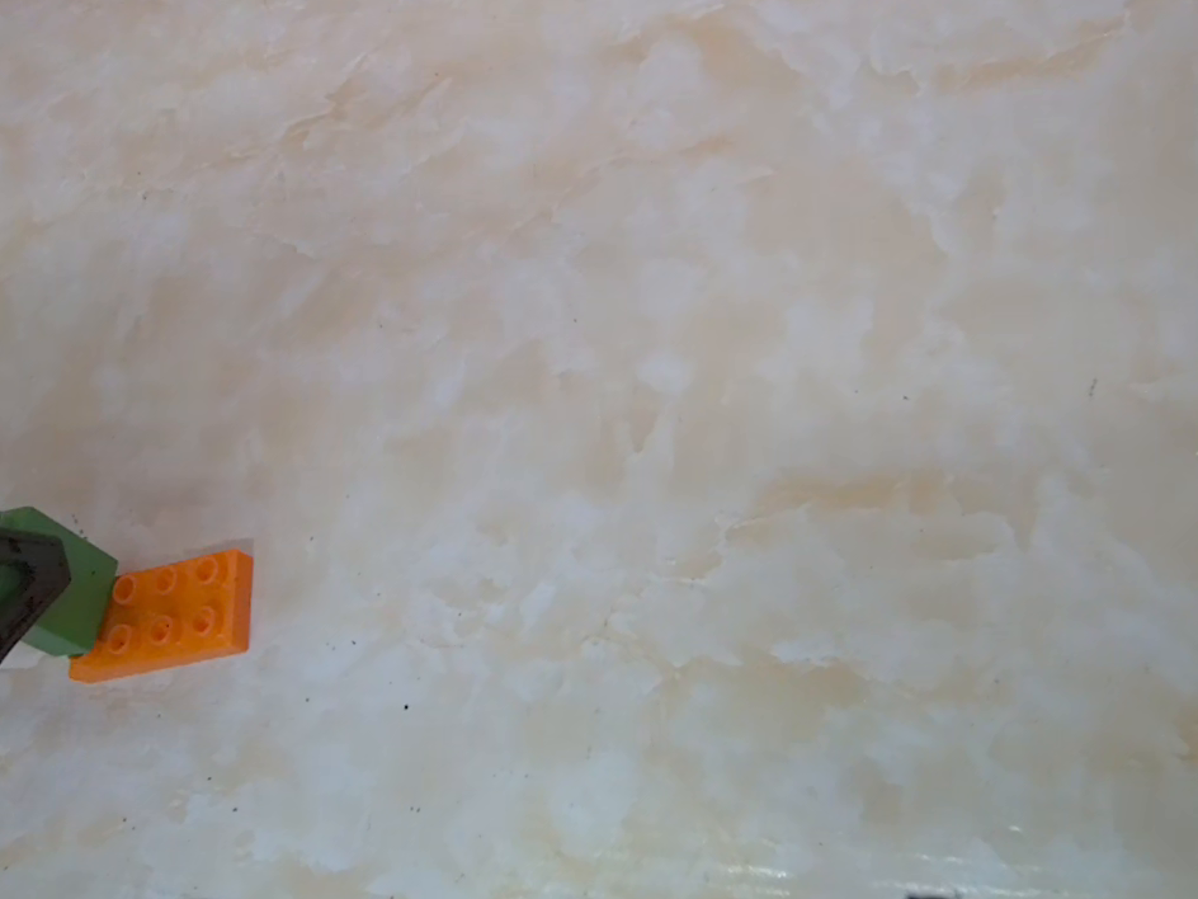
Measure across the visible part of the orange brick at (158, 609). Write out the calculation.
True size ≈ 3.2 cm
Opposite edges: (151, 570), (170, 666)
Size in the image = √((170 − 151)² + (666 − 570)²) = 98 px
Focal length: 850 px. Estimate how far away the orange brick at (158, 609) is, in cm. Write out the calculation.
Distance = focal length × true size / size in the image = 850 × 3.2 / 98 = 27.8 cm
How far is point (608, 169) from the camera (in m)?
0.321
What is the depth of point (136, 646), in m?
0.286
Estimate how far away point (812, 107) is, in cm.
30.4
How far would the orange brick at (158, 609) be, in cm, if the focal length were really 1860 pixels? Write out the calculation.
Distance = focal length × true size / size in the image = 1860 × 3.2 / 98 = 60.7 cm
